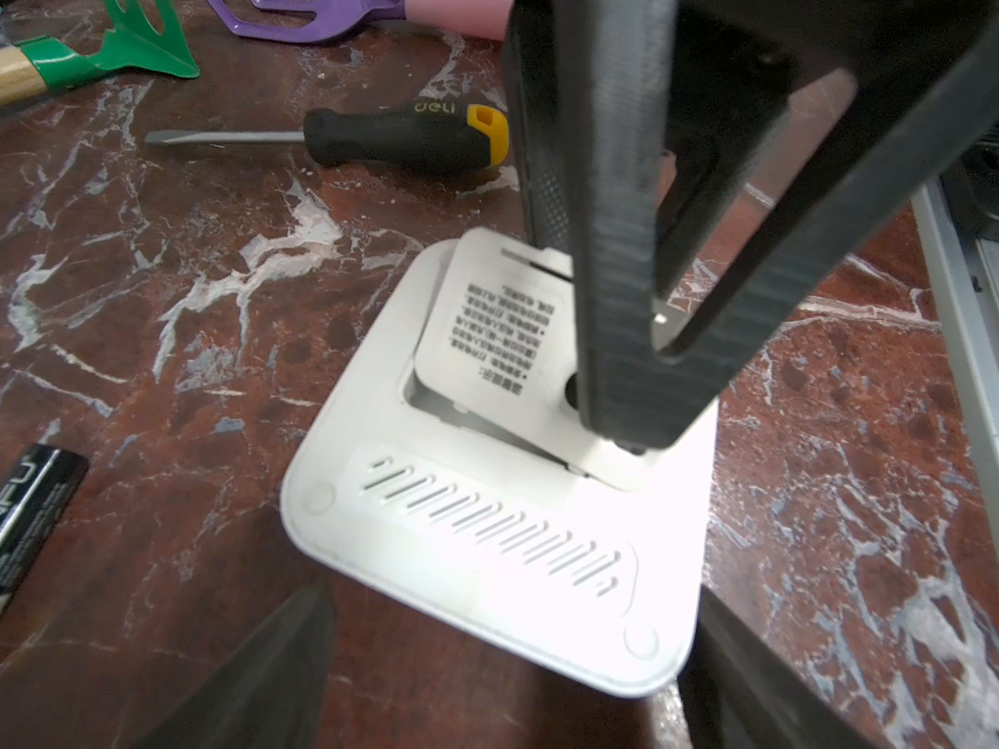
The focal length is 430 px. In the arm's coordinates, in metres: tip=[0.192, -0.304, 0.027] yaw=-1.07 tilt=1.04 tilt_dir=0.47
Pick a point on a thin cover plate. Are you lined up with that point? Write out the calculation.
Thin cover plate: pixel (487, 343)
Where the gripper would land if it went straight down: (500, 607)
Gap right in the image ≈ -0.005 m
Gap up in the image ≈ 0.047 m
Image right, in the arm's axes = (cos(yaw), sin(yaw)) = (cos(-1.07), sin(-1.07)) = (0.480, -0.877)
Image up, in the arm's axes = (-sin(yaw), cos(yaw)) = (0.877, 0.480)
Move = gap right × image right + gap up × image up = -0.005 × (0.480, -0.877) + 0.047 × (0.877, 0.480) = (0.039, 0.027) m
Goal = tip + move = (0.192, -0.304) + (0.039, 0.027) = (0.231, -0.277) m
Length of the move = √(0.039² + 0.027²) = 0.047 m
Lined up (within 0.02 m)? 0.047 ≥ 0.02, so no
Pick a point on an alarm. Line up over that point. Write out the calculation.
Alarm: pixel (487, 547)
Where the gripper would land if it went straight down: (500, 607)
Gap right in the image ≈ -0.004 m
Gap up in the image ≈ 0.008 m
Image right, in the arm's axes = (cos(yaw), sin(yaw)) = (cos(-1.07), sin(-1.07)) = (0.480, -0.877)
Image up, in the arm's axes = (-sin(yaw), cos(yaw)) = (0.877, 0.480)
Move = gap right × image right + gap up × image up = -0.004 × (0.480, -0.877) + 0.008 × (0.877, 0.480) = (0.005, 0.007) m
Goal = tip + move = (0.192, -0.304) + (0.005, 0.007) = (0.197, -0.297) m
Length of the move = √(0.005² + 0.007²) = 0.009 m
Lined up before moving (within 0.02 m)? 0.009 < 0.02, so yes
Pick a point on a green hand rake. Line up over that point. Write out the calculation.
Green hand rake: pixel (109, 51)
Where the gripper would land if it went straight down: (500, 607)
Gap right in the image ≈ -0.203 m
Gap up in the image ≈ 0.240 m
Image right, in the arm's axes = (cos(yaw), sin(yaw)) = (cos(-1.07), sin(-1.07)) = (0.480, -0.877)
Image up, in the arm's axes = (-sin(yaw), cos(yaw)) = (0.877, 0.480)
Move = gap right × image right + gap up × image up = -0.203 × (0.480, -0.877) + 0.240 × (0.877, 0.480) = (0.113, 0.293) m
Goal = tip + move = (0.192, -0.304) + (0.113, 0.293) = (0.305, -0.011) m
Length of the move = √(0.113² + 0.293²) = 0.314 m
Lined up before moving (within 0.02 m)? 0.314 ≥ 0.02, so no
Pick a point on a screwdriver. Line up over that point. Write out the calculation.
Screwdriver: pixel (407, 137)
Where the gripper would land if it went straight down: (500, 607)
Gap right in the image ≈ -0.038 m
Gap up in the image ≈ 0.163 m
Image right, in the arm's axes = (cos(yaw), sin(yaw)) = (cos(-1.07), sin(-1.07)) = (0.480, -0.877)
Image up, in the arm's axes = (-sin(yaw), cos(yaw)) = (0.877, 0.480)
Move = gap right × image right + gap up × image up = -0.038 × (0.480, -0.877) + 0.163 × (0.877, 0.480) = (0.125, 0.112) m
Goal = tip + move = (0.192, -0.304) + (0.125, 0.112) = (0.317, -0.192) m
Length of the move = √(0.125² + 0.112²) = 0.168 m
Lined up before moving (within 0.02 m)? 0.168 ≥ 0.02, so no
